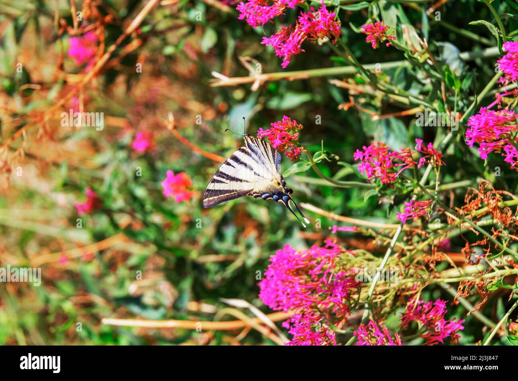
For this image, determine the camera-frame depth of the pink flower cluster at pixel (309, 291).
35.7cm

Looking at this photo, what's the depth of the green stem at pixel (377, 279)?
34.1cm

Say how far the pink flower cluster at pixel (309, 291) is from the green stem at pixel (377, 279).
3.6cm

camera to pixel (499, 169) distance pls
38.5cm

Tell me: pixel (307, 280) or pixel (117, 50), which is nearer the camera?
pixel (307, 280)

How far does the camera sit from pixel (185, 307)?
49.7cm

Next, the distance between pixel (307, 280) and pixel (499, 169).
11.9cm

